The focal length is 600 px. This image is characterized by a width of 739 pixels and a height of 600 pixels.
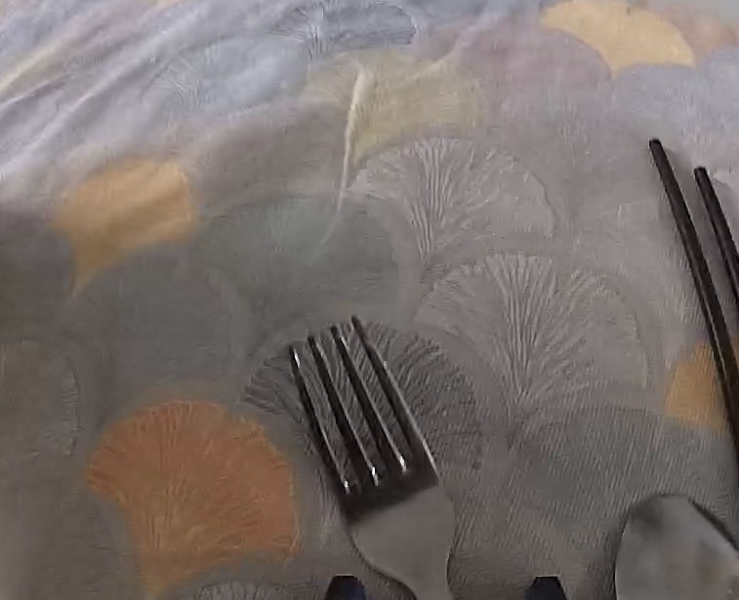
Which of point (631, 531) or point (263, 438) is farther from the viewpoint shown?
point (263, 438)

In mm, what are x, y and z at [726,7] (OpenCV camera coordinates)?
(153, -146, 218)

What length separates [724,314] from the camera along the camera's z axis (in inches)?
5.42

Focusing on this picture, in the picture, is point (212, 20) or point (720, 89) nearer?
point (720, 89)

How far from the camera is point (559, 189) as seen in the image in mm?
162

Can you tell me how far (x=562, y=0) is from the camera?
8.23 inches

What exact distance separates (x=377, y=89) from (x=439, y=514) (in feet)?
0.444

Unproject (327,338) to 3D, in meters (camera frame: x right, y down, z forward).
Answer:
(-0.010, 0.009, 0.147)

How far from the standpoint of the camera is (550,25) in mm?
201

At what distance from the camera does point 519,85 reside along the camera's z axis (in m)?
0.185

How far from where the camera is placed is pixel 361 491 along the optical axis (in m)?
0.127

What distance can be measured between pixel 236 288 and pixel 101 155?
0.088 m

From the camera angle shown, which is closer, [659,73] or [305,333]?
[305,333]

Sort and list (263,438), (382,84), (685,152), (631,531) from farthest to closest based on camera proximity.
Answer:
(382,84) > (685,152) > (263,438) > (631,531)

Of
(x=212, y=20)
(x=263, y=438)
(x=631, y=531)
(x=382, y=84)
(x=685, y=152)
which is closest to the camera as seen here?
(x=631, y=531)

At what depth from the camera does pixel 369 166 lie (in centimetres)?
17.4

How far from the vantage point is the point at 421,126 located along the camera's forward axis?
18.0cm

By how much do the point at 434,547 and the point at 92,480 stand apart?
8.8 centimetres

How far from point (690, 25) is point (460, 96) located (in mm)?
105

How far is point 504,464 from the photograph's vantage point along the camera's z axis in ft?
0.414

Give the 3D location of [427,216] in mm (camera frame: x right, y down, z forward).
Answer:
(15, -23, 162)

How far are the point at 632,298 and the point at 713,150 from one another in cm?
6.7
